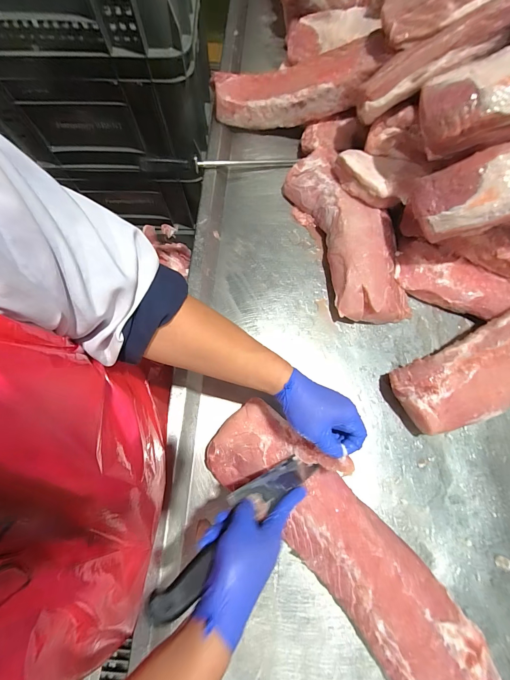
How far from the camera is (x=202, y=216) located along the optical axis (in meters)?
0.62

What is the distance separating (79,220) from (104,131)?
0.61 m

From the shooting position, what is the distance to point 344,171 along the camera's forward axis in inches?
23.15

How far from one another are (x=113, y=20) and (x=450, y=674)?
3.542 feet

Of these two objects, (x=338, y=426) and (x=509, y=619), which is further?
(x=509, y=619)

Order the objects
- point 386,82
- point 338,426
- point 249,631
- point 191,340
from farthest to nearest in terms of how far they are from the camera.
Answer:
point 386,82 > point 249,631 > point 338,426 > point 191,340

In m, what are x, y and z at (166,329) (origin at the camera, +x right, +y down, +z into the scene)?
(-0.098, -0.011, 0.334)

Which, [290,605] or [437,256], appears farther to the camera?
[437,256]

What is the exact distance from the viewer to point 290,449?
0.45m

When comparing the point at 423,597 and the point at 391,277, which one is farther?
the point at 391,277

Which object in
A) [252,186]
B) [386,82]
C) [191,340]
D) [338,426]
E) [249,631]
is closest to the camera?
[191,340]

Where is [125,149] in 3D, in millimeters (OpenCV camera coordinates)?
(-313, -460, 727)

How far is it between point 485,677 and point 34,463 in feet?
1.92

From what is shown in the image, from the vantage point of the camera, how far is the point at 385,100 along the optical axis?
533 millimetres

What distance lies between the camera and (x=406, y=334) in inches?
23.28

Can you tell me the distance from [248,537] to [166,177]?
0.84 metres

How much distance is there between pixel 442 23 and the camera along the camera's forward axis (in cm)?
50.4

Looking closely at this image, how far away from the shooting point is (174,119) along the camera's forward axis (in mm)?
663

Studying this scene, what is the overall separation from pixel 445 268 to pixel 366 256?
16.1cm

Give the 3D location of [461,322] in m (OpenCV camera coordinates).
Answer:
(0.413, -0.035, 0.603)

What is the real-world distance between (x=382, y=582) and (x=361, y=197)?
637mm

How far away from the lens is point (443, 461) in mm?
518

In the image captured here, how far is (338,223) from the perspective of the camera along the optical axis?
0.59m
